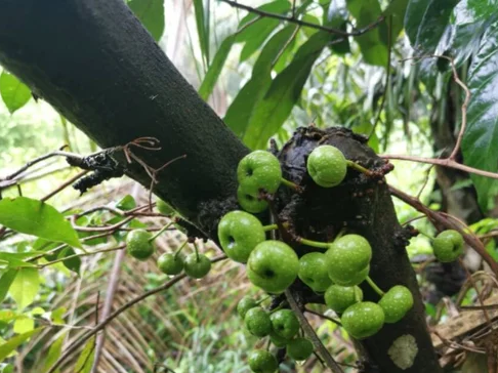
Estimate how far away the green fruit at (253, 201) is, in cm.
34.1
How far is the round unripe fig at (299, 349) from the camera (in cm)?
42.2
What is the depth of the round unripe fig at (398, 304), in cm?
36.2
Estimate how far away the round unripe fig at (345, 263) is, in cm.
30.9
